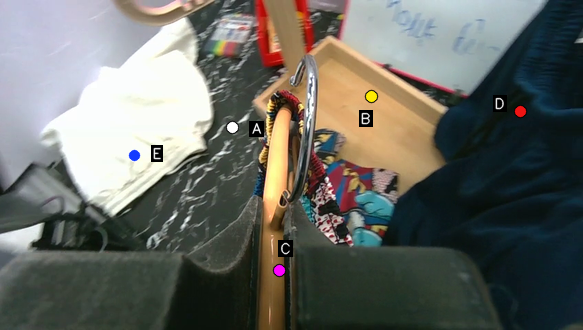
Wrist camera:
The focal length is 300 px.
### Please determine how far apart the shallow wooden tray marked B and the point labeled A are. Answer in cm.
32.1 cm.

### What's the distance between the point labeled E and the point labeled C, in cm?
65.3 cm.

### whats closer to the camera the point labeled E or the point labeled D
The point labeled D.

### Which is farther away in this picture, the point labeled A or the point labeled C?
The point labeled A.

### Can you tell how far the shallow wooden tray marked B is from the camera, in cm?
64.7 cm.

